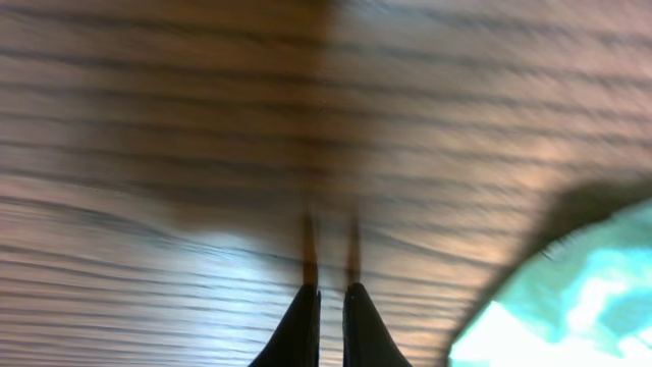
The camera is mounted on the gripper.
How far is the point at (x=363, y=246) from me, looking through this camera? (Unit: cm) 9.2
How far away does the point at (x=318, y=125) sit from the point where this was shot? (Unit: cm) 7.3
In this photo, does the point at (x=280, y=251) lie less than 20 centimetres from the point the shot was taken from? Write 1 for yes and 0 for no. 1
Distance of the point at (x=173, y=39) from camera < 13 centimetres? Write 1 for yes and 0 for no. 1
